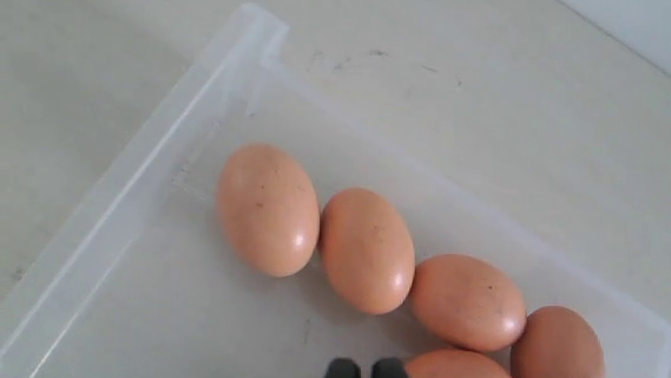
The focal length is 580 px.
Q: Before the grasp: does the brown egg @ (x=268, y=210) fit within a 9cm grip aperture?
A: yes
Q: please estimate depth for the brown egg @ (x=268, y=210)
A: Looks like 23.7cm.
